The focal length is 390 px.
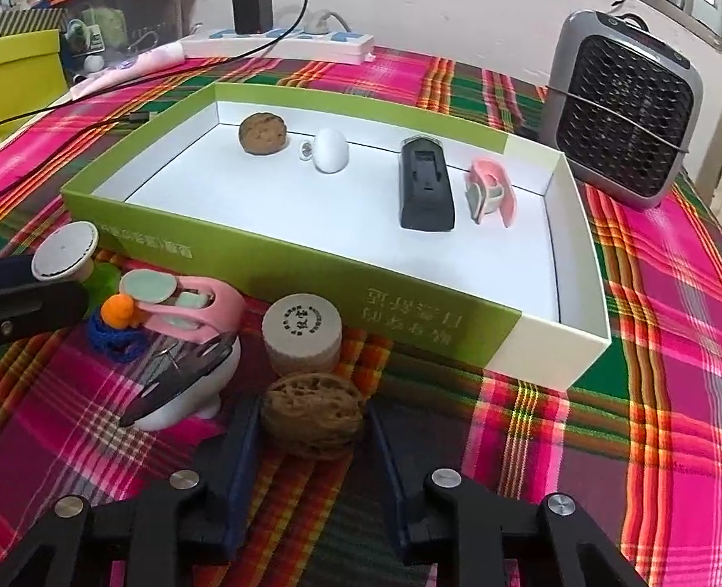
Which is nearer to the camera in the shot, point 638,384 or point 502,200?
point 638,384

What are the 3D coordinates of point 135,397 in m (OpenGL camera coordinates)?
(-0.077, -0.036, -0.115)

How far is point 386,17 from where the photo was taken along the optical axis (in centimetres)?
46.9

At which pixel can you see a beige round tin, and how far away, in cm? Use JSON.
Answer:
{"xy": [302, 329], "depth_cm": 12.5}

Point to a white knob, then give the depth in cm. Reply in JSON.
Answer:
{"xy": [329, 150], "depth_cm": 20.3}

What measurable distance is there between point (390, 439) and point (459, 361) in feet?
0.186

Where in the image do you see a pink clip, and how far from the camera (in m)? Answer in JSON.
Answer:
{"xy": [488, 193], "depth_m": 0.200}

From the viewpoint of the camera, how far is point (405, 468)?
0.269 ft

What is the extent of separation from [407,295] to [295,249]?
39 mm

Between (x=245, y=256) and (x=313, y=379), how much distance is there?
0.175 feet

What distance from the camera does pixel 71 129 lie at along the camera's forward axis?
26.2 centimetres

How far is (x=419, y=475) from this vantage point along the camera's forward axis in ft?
0.262

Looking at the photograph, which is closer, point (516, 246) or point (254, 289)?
point (254, 289)

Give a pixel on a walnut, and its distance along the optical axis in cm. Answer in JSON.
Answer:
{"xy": [264, 133], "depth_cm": 21.3}

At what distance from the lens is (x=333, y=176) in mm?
215

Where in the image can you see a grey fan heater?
(626, 111)

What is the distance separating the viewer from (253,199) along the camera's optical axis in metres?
0.196

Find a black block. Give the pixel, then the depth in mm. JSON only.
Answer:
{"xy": [427, 182], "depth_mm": 186}

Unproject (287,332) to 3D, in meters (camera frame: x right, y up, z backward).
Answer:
(-0.024, -0.012, -0.123)

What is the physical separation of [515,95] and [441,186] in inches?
11.76

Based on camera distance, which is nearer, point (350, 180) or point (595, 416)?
point (595, 416)

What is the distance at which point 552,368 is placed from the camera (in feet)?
0.423

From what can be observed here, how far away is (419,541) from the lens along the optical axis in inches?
2.52
